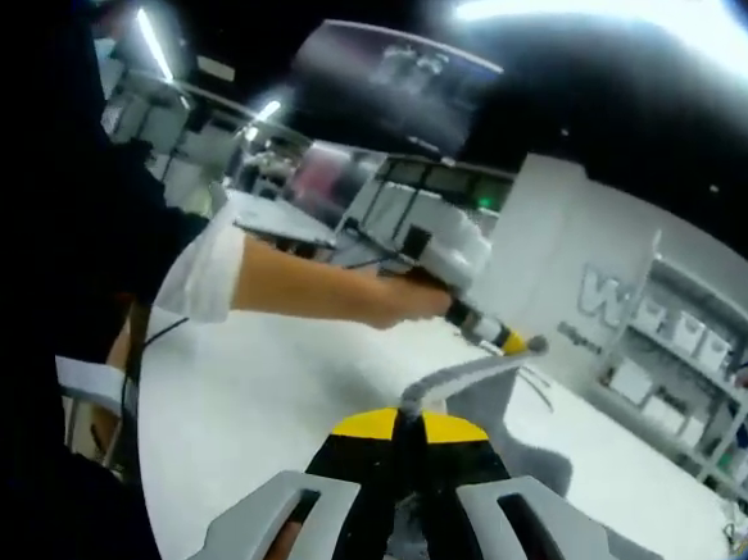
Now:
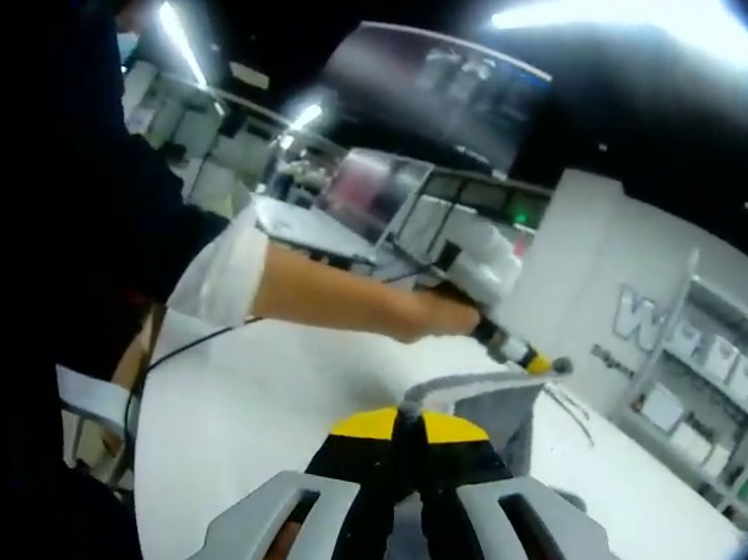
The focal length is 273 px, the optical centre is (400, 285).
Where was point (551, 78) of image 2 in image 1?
[502, 71]
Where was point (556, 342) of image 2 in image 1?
[522, 320]
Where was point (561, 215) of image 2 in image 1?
[524, 198]
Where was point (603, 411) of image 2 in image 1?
[570, 386]
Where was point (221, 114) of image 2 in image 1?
[186, 108]
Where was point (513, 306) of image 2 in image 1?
[481, 287]
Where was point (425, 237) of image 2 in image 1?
[390, 223]
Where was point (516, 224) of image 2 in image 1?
[480, 208]
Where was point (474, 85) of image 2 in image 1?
[427, 79]
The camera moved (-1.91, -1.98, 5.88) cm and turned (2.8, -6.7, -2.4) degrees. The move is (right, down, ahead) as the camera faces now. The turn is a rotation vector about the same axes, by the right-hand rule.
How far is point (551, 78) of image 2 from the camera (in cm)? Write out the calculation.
In image 1: (502, 71)
Lens distortion: too large to triangulate
Estimated depth ≈ 47.0 cm
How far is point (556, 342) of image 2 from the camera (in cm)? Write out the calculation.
In image 1: (522, 320)
Lens distortion: too large to triangulate
Estimated depth ≈ 235.8 cm
